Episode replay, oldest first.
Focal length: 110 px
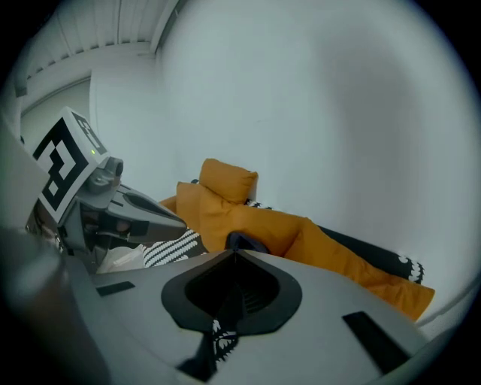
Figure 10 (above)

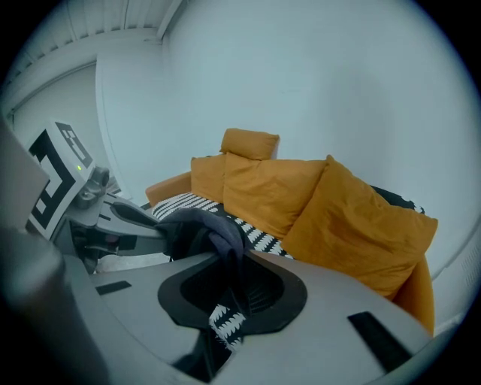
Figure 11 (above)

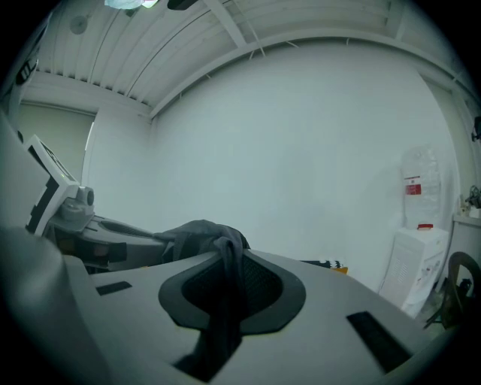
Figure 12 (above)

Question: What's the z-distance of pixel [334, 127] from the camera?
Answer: 610 mm.

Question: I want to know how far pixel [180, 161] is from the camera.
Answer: 1227 mm.

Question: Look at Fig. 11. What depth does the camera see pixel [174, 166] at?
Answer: 1473 mm.

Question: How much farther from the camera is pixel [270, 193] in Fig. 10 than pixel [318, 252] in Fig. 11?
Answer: 204 mm.

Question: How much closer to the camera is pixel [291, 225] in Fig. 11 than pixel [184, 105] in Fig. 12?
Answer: 856 mm.

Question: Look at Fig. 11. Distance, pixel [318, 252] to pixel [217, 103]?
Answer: 1067 mm.

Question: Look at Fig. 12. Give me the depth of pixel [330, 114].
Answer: 616 mm.

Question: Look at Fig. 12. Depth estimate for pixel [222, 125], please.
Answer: 1012 mm.

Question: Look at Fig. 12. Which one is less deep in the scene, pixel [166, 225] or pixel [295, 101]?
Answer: Pixel [295, 101].

